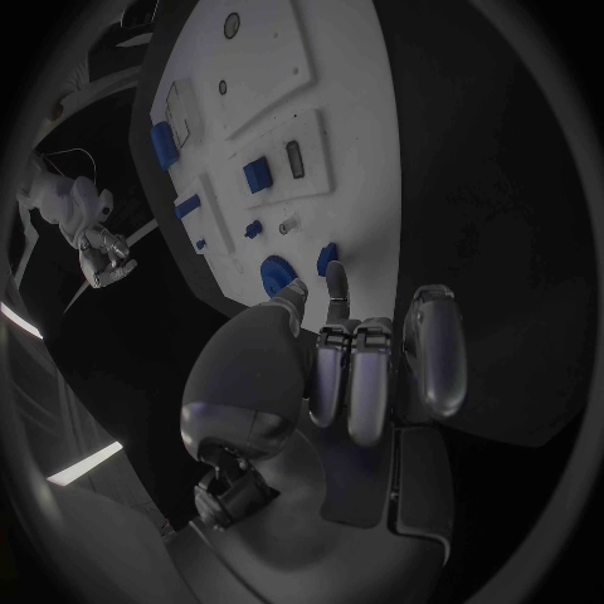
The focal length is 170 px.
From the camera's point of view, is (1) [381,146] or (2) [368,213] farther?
(2) [368,213]

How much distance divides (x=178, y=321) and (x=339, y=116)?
1.817 m

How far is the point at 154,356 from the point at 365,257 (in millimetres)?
1840

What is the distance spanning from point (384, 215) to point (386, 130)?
49 mm

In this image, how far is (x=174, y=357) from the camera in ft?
4.422

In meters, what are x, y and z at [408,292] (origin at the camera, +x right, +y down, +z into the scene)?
(0.092, -0.007, 0.137)

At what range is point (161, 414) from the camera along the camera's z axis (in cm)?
115.1

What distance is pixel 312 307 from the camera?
22.5cm

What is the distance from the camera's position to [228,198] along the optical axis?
7.79 inches

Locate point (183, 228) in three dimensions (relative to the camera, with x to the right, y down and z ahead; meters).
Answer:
(-0.308, -0.150, 0.355)

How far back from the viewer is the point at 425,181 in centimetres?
8.5

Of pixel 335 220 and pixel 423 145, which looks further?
pixel 335 220

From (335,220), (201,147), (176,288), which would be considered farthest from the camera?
(176,288)

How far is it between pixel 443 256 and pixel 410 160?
0.061 meters

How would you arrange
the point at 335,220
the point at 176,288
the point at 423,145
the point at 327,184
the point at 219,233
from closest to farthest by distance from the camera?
the point at 423,145 < the point at 327,184 < the point at 335,220 < the point at 219,233 < the point at 176,288

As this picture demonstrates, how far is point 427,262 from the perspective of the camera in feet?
0.372

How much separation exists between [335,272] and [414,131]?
0.097 m

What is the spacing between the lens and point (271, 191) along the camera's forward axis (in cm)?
14.8

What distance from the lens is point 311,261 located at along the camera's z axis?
0.180 meters

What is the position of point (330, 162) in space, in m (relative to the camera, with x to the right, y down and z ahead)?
(0.019, -0.083, 0.111)

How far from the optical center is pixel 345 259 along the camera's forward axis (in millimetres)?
154

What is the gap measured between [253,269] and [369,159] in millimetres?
209

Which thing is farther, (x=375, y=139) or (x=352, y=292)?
(x=352, y=292)
